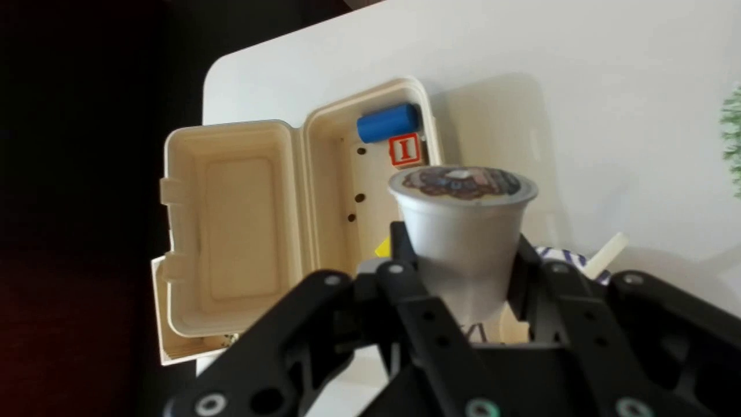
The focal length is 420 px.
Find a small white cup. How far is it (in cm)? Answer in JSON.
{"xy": [461, 203], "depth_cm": 12.9}
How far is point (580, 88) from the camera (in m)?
0.395
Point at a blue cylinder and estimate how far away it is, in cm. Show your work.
Position in the image: (395, 122)
Edge pixels: (384, 110), (391, 137)
Size in the image = √((391 − 384)² + (137 − 110)²) = 28 px
True size ≈ 2.9 cm
Depth = focal length × true size ÷ size in the image = 420 × 2.9 ÷ 28 = 43.5 cm
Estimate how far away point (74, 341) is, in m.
0.872
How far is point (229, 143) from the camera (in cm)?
49.4
